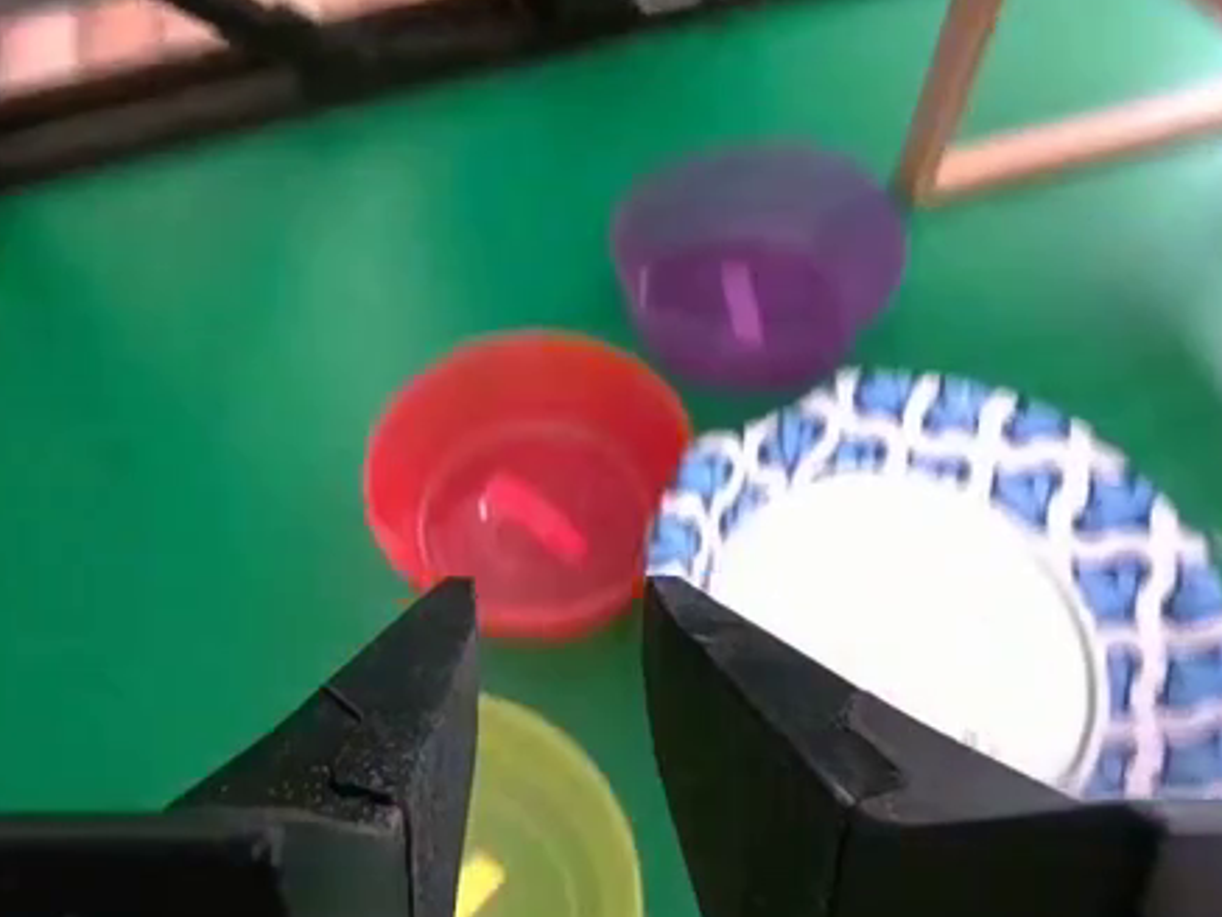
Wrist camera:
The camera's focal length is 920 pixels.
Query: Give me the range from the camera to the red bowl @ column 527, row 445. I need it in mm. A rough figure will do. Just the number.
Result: 375
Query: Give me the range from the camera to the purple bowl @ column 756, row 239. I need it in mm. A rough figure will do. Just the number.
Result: 420
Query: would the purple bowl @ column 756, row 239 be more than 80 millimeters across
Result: yes
